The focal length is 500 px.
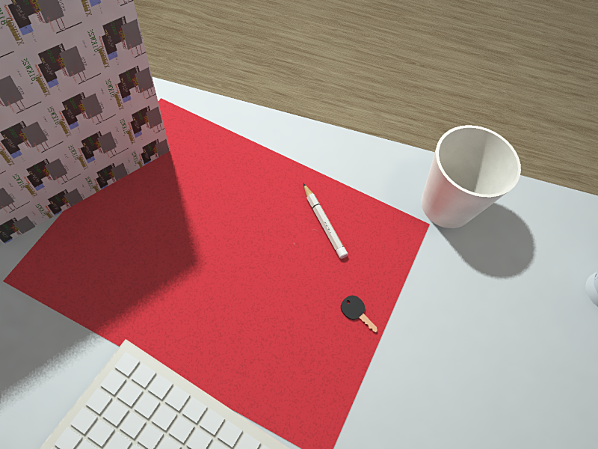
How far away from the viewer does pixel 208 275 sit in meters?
0.525

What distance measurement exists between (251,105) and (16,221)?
0.299 meters

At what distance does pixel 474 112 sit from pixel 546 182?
1.361 metres

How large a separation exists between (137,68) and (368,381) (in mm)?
369

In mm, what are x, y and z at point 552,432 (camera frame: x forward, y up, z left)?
(481, -199, -244)

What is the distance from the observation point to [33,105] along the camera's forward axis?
0.419m

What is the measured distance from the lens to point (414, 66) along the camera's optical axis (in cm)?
196.3

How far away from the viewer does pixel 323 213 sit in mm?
559

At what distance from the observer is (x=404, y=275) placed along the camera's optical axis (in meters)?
0.543

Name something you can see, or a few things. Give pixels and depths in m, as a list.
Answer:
- pencil [325, 223]: 0.554 m
- key [356, 310]: 0.516 m
- cup [472, 170]: 0.570 m

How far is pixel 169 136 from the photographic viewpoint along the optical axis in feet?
1.973

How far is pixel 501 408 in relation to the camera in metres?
0.488

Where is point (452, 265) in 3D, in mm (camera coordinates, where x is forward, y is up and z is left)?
(554, -45, -170)

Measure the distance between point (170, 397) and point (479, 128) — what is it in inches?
15.98

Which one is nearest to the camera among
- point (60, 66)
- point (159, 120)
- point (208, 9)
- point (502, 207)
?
point (60, 66)

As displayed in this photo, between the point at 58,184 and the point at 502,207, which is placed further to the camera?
the point at 502,207

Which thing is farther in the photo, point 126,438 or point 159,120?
point 159,120

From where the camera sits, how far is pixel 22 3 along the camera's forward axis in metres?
0.351
